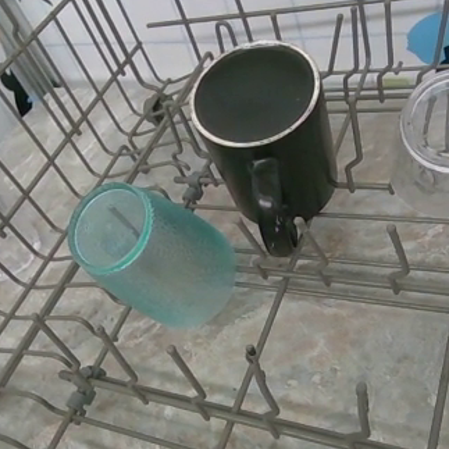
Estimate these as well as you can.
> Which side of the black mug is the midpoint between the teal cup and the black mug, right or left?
Left
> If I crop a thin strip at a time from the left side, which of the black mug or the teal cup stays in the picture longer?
The black mug
